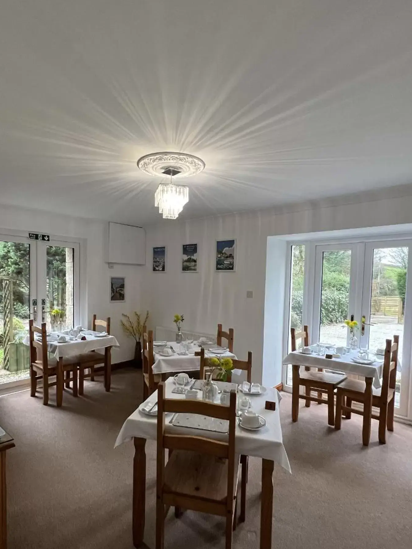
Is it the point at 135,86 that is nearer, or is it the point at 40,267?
the point at 135,86

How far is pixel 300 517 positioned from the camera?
84.3 inches

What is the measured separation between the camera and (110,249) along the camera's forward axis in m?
5.18

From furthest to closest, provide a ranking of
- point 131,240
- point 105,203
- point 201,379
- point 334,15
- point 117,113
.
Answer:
point 131,240 → point 105,203 → point 201,379 → point 117,113 → point 334,15

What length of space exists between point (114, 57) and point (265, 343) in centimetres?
362

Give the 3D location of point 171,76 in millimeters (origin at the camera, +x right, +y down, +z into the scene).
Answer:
(-162, -865, 1526)

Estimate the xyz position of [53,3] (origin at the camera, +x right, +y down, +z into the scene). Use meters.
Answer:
(-0.51, -0.89, 1.12)

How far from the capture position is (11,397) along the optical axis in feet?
12.6

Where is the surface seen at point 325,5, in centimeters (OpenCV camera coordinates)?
(38, -86, 119)

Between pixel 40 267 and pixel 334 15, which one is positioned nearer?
pixel 334 15

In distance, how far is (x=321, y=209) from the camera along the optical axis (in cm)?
391

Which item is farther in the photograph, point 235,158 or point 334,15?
point 235,158

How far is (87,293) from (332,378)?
11.6 ft

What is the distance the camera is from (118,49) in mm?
1349

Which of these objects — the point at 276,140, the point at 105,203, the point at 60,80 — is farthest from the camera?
the point at 105,203

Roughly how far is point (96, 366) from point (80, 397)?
1.08m

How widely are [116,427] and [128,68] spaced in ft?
10.00

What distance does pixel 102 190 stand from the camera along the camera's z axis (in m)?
3.36

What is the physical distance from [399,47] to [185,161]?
4.57ft

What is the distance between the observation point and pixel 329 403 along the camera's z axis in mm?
3556

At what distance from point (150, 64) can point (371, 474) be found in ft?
10.5

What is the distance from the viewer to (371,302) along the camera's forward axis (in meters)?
4.07

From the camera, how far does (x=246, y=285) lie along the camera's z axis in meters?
4.47
